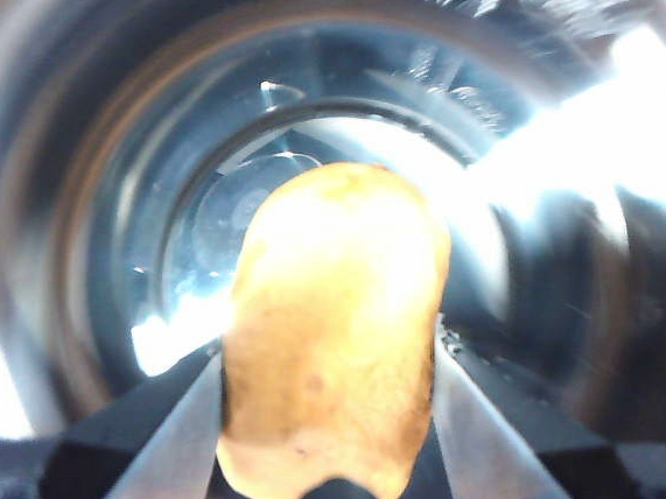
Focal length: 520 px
- How far away does the point at (537, 283) sit from the point where this was shot in cm?
- 18.8 cm.
- How far into the scene is the potato seen at (333, 337), counting from the camera in cm?
- 11.3 cm.
- Say the depth of the point at (145, 443). Use cm.
- 8.5 cm.
- What's the depth to the point at (69, 366) in cm?
- 17.4 cm.
- Distance from camera: which is greater, the point at (12, 119) or the point at (336, 380)?
- The point at (12, 119).
- quick q: the point at (22, 105) under 20 cm from the cam? (yes/no)
- Yes.
